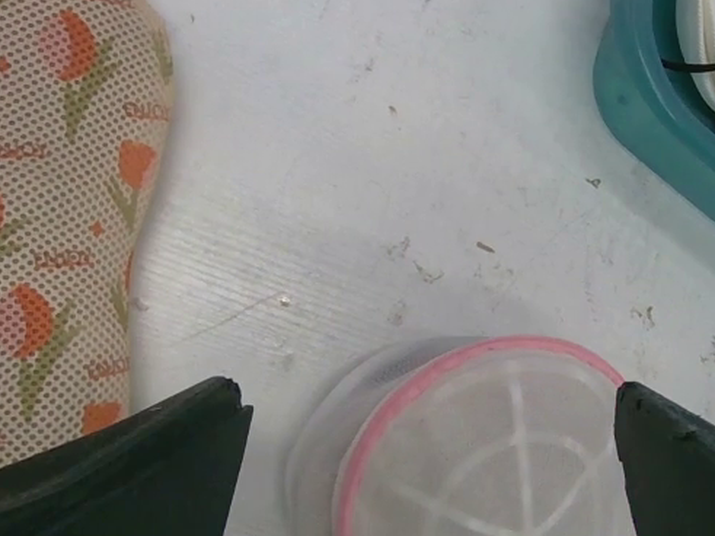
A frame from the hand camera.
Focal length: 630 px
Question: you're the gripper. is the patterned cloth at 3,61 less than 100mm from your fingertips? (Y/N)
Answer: N

